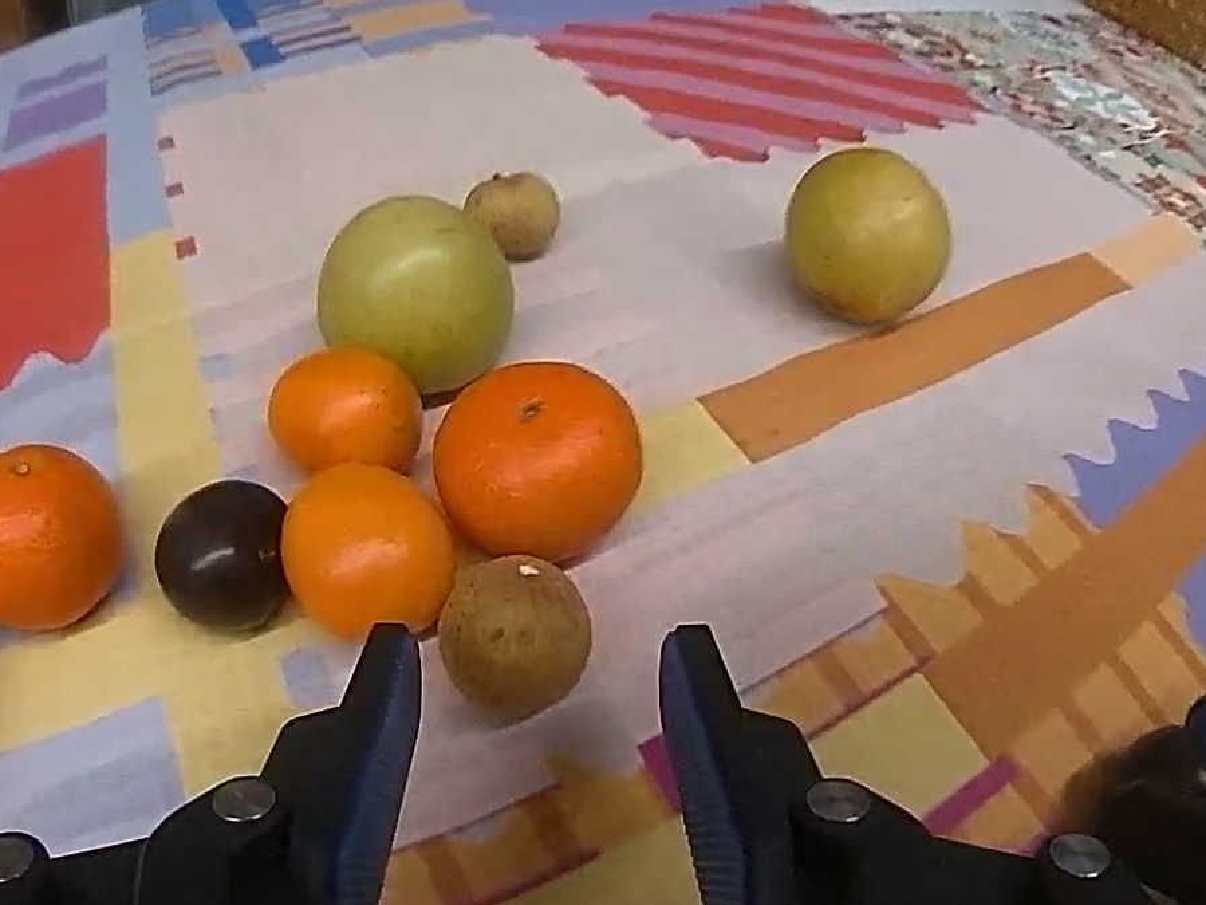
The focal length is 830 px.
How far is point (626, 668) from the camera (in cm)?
15.3
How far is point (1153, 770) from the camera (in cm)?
11.2
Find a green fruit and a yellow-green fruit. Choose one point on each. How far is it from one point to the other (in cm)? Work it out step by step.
Green fruit: at (410, 286), depth: about 17.9 cm
Yellow-green fruit: at (864, 213), depth: about 19.9 cm
Difference in the image plane: about 11.7 cm
Depth difference = 19.9 - 17.9 = 2.0 cm
Total distance = sqrt(difference in the image plane^2 + depth difference^2) = sqrt(11.7^2 + 2.0^2) = 11.9 cm
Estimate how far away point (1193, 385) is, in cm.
21.0
